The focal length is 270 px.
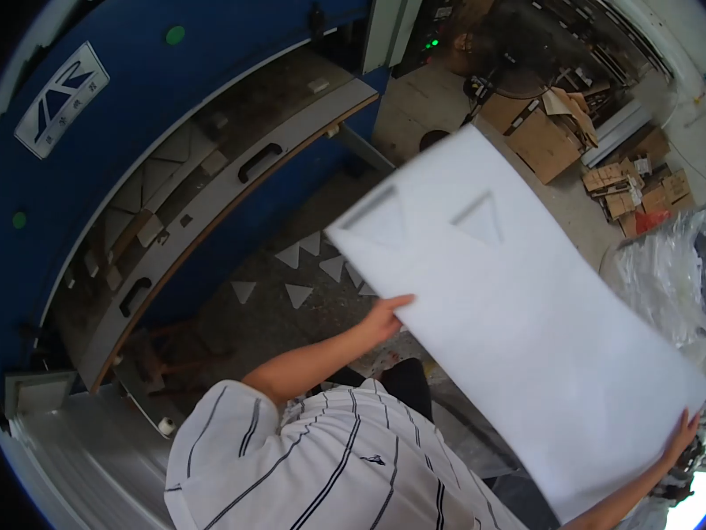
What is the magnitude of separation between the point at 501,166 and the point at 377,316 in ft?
1.684

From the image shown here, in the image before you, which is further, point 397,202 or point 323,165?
point 323,165

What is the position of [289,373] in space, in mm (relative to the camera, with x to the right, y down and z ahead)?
(-112, 189, 439)

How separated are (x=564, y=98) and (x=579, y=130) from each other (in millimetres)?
360

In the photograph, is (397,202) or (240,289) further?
(240,289)

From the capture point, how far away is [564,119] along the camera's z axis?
1366mm

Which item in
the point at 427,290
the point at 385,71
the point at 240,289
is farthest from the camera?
the point at 240,289

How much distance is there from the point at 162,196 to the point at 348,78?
2.230ft

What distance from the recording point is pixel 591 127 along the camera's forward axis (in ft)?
4.854

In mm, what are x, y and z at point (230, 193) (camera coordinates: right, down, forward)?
(-322, -185, 641)

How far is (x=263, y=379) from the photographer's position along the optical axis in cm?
41.2

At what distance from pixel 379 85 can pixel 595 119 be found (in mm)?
2187

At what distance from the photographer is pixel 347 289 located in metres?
1.548

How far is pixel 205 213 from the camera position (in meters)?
0.624

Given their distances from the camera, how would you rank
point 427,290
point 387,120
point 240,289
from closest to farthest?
point 427,290 < point 240,289 < point 387,120

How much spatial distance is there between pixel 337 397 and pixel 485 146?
2.336 ft

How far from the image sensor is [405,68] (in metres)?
0.945

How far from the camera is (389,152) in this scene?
67.48 inches

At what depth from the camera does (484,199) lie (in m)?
0.605

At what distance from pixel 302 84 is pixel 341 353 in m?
0.787

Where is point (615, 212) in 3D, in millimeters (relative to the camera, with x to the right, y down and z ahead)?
(2694, -544, 1764)

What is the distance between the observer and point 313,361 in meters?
0.473
